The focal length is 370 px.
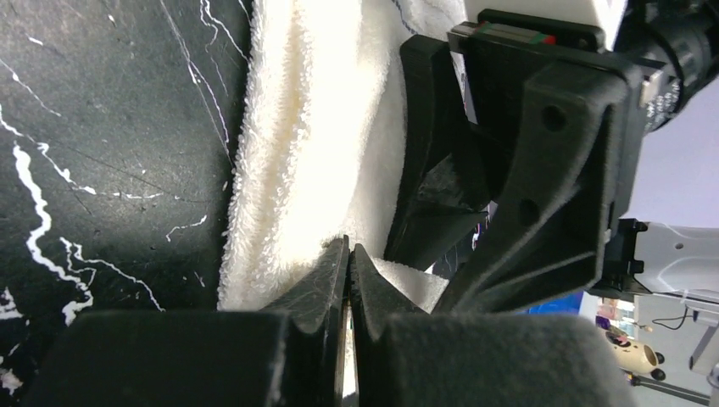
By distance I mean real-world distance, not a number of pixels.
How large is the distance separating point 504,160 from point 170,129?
13.1cm

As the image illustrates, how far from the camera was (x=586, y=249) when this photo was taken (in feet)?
0.462

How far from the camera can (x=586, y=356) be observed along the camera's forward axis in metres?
0.031

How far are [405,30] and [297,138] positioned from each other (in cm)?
9.0

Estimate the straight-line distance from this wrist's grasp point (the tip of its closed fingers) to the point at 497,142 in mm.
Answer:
79

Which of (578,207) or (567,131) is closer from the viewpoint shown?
(567,131)

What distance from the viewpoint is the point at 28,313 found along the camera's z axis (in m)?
0.076

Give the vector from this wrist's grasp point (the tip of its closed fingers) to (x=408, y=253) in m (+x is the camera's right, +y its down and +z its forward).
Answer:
(0.029, 0.004, 0.029)

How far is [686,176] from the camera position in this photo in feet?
1.943

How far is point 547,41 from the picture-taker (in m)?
0.111

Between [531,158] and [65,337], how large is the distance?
11.8 centimetres

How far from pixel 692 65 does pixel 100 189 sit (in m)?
0.199

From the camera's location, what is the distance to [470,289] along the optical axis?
0.457 feet

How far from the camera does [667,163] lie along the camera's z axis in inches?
23.48

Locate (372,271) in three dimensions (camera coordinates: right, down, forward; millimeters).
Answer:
(6, 20, 111)

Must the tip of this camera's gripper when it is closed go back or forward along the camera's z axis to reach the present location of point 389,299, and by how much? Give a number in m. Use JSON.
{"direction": "back", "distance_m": 0.061}

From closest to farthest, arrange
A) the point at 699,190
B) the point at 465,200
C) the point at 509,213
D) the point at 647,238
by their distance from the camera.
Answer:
1. the point at 509,213
2. the point at 465,200
3. the point at 647,238
4. the point at 699,190

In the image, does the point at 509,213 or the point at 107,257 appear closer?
the point at 107,257

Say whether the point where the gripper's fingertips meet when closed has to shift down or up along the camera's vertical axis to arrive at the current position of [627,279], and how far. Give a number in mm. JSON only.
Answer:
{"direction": "down", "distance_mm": 59}

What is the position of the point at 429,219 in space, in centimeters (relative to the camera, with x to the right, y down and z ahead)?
(3.6, 0.6, 17.5)

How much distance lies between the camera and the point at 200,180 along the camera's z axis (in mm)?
105

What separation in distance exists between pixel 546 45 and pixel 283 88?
0.081m

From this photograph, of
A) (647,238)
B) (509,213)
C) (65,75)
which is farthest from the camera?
(647,238)

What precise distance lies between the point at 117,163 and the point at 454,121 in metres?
0.124

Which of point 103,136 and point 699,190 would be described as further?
point 699,190

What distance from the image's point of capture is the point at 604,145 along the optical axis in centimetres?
10.5

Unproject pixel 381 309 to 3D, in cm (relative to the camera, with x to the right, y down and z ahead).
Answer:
(0.7, 2.3, 8.3)
